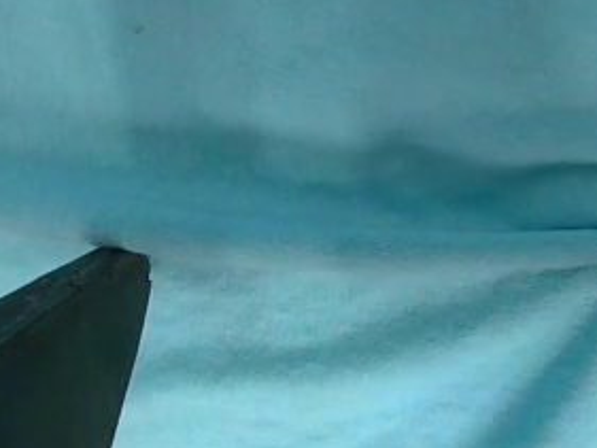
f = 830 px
Prompt: Checking: how far is the spot at pixel 468,412 from the spot at pixel 134,440, in centimetres? Round it.
Response: 7 cm

Prompt: I'd like the distance from the camera to the spot at pixel 141,141. [centimetres] Round it.
Response: 14 cm

Prompt: How far is the spot at pixel 222,181 from where the picture was taken, in centimetres? Round it.
Response: 15 cm

Prompt: Tell me the distance from the camera to the spot at pixel 120,238. [centimetres] Round it.
Response: 15 cm

Prompt: I'd like to know how much farther the spot at pixel 134,440 is than the spot at pixel 232,228 from where the camera is. [centimetres] Round it.
Response: 4 cm

Prompt: Where along the depth axis is the spot at pixel 572,262, counting from the camera, in centimetres? Round it.
Response: 14 cm

Prompt: What's the depth to the spot at pixel 468,412, in centimetres? Round it.
Response: 17 cm

Prompt: If you stretched a string from the spot at pixel 572,262 straight to the spot at pixel 222,181, how long would it be, in centimetres? Round it.
Response: 6 cm

